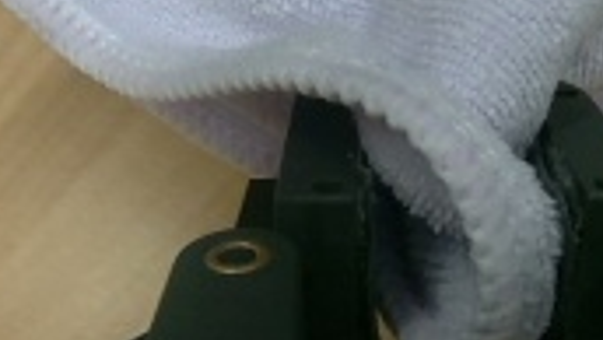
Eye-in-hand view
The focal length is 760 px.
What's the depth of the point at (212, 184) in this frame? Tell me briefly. 0.152 m, roughly.
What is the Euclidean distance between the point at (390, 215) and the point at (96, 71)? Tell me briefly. Roughly 0.043 m in a straight line.
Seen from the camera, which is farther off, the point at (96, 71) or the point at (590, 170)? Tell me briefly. It would be the point at (96, 71).
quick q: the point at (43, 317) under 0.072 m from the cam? No.
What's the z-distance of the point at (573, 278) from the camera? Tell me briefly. About 0.079 m.
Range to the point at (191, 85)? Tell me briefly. It's roughly 0.099 m from the lens.
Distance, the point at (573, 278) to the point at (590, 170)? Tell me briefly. About 0.012 m, straight-line.
